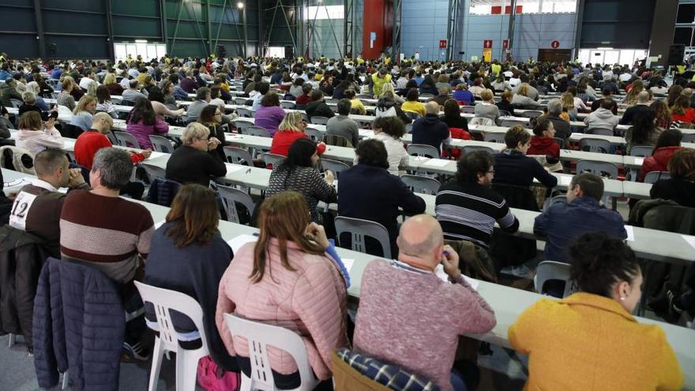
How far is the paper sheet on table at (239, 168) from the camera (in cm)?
483.0
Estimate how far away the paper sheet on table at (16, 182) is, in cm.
407.8
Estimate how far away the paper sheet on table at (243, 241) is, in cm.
299.8
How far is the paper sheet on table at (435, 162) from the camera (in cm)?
516.8
